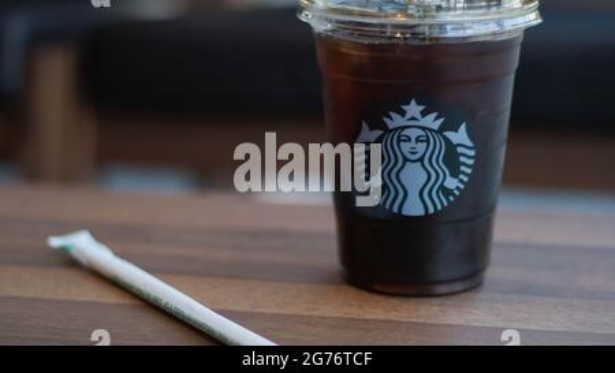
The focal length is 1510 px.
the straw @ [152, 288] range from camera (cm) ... 59.9
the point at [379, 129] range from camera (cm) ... 58.0
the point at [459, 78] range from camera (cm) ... 57.5
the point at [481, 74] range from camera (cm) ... 57.9
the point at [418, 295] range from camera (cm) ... 60.3
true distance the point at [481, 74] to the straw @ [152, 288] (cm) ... 15.4
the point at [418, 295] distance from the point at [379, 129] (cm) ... 7.1
